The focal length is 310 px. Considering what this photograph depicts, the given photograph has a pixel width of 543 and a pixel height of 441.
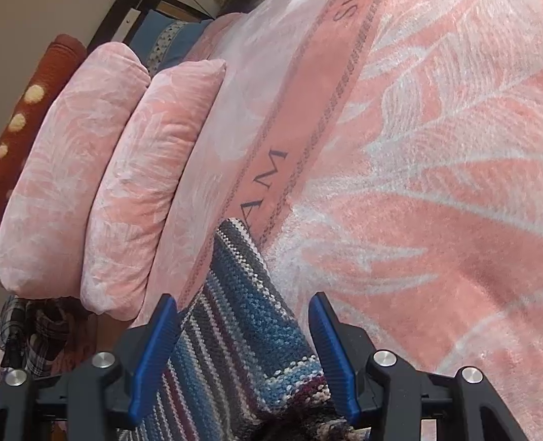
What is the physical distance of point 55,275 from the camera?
48.6cm

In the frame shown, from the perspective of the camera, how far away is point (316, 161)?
251 millimetres

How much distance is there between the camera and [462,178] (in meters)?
0.137

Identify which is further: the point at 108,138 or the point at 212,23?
the point at 212,23

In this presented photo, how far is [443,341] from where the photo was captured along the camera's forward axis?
4.56 inches

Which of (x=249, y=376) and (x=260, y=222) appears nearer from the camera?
(x=249, y=376)

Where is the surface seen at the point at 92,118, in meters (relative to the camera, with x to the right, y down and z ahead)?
(-0.343, -0.200, 0.511)

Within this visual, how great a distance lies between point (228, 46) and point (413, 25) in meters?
0.736

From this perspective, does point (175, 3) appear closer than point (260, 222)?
No

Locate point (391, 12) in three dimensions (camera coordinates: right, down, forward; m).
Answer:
(0.119, -0.195, 0.231)

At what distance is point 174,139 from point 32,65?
143.1 centimetres

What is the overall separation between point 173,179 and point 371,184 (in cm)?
48.2

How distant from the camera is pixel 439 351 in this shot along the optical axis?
0.379ft

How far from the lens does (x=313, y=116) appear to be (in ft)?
0.928

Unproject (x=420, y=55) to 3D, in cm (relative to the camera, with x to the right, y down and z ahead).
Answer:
(11.3, -12.0, 18.8)

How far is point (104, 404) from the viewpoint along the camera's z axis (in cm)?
5.8

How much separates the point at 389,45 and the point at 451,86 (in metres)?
0.092

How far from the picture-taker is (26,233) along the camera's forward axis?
435 mm

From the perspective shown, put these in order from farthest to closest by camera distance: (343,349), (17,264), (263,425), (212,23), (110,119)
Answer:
(212,23), (110,119), (17,264), (263,425), (343,349)

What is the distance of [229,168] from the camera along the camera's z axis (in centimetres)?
40.9

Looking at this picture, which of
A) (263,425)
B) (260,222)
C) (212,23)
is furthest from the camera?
(212,23)

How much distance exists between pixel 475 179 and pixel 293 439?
0.548 feet

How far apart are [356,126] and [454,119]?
0.086 m
